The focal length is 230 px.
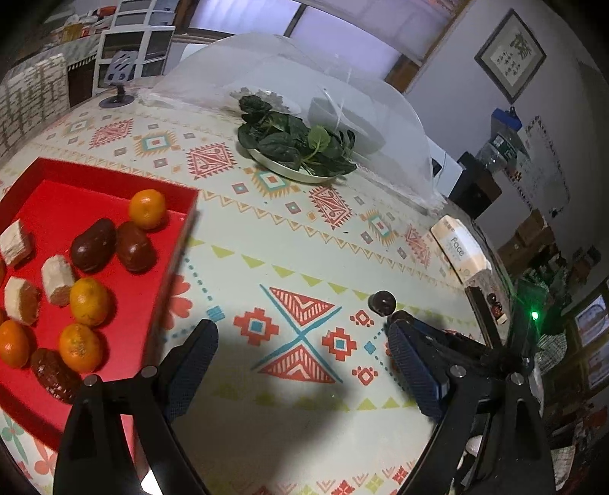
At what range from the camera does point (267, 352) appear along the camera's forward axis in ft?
0.556

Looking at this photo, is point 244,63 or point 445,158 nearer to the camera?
point 244,63

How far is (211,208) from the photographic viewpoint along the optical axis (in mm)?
229

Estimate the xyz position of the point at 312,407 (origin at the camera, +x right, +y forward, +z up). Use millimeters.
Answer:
(6, 155, -118)

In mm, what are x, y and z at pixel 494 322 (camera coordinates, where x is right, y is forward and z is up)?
(429, 381, -147)

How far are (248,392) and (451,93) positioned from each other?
1710 mm

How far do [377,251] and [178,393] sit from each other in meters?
0.294

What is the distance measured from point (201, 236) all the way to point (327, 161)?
8.38 inches

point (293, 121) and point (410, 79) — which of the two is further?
point (410, 79)

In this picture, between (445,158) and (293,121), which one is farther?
(445,158)

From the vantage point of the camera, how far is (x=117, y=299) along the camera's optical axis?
0.436 feet

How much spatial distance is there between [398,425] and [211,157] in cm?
38.4

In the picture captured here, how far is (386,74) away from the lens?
1089mm

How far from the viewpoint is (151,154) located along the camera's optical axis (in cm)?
23.6

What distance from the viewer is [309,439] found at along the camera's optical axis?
13.7cm

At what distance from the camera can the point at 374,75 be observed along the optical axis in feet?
3.632

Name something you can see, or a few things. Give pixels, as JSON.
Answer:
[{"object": "red tray", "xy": [95, 213]}]

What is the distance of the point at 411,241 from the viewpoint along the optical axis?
0.380m
